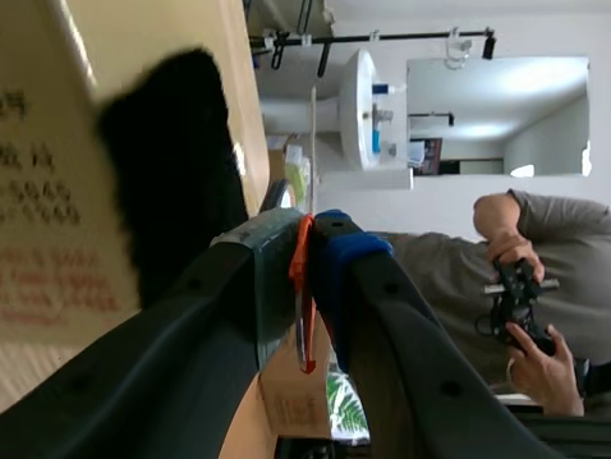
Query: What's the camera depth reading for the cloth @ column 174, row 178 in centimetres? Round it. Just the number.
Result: 16
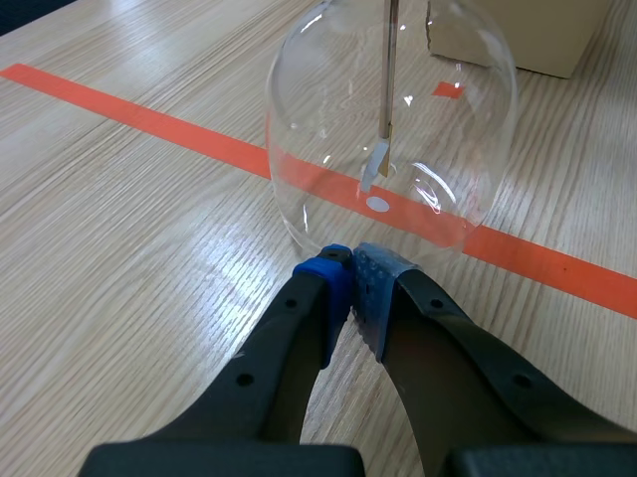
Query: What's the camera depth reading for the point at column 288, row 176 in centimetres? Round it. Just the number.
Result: 21
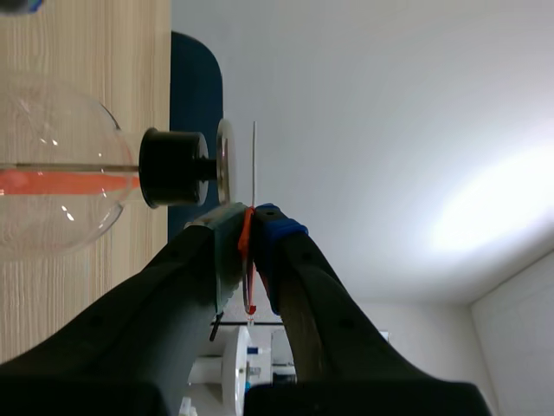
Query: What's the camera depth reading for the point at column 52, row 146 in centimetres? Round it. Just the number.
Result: 14
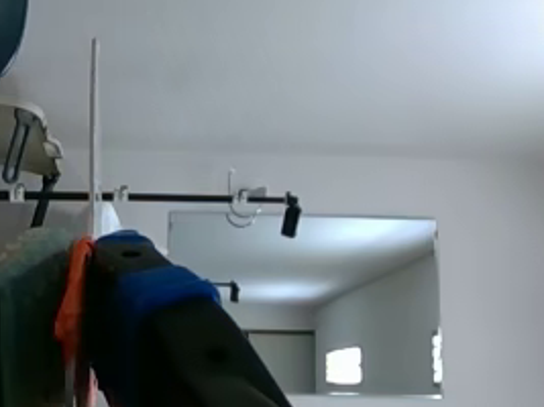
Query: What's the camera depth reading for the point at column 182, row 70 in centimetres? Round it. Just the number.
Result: 209
